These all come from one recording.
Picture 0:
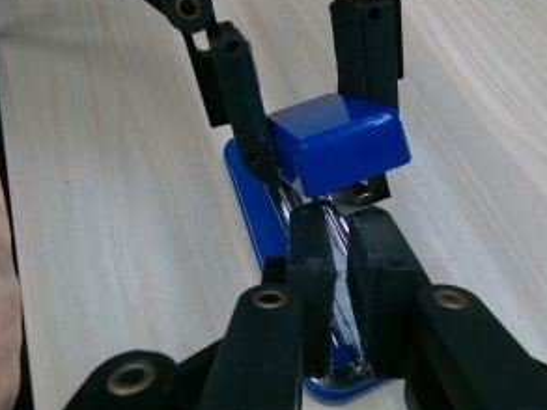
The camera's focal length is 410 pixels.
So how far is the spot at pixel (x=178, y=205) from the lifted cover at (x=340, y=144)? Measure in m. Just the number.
0.152
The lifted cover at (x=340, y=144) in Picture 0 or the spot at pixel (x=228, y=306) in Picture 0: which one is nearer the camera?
lifted cover at (x=340, y=144) in Picture 0
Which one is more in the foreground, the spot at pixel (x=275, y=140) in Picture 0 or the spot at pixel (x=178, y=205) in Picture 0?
spot at pixel (x=275, y=140) in Picture 0
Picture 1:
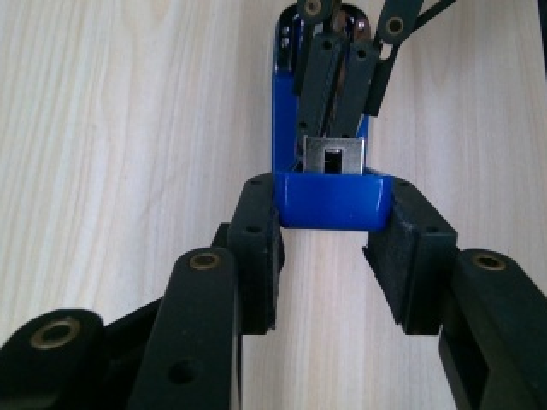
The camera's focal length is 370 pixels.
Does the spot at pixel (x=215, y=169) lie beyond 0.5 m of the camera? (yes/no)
no
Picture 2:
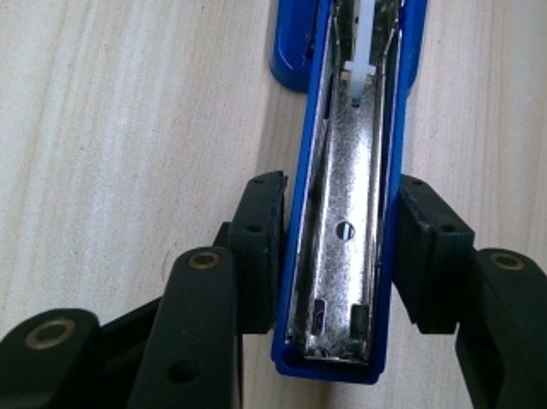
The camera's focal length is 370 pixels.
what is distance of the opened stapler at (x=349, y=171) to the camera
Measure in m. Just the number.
0.085
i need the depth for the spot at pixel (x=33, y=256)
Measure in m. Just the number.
0.116
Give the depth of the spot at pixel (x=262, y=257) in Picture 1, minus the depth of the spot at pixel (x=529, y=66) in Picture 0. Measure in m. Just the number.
-0.158
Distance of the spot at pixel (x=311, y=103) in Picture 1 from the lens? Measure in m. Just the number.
0.111
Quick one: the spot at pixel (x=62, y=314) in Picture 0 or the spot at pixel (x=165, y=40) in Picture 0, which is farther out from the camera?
spot at pixel (x=165, y=40) in Picture 0
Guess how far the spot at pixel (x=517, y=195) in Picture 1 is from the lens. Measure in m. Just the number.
0.195
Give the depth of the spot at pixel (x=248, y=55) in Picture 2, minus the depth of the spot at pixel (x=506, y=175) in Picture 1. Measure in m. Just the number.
-0.070
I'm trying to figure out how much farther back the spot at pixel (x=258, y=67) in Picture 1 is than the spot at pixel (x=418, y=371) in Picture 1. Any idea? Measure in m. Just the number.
0.048
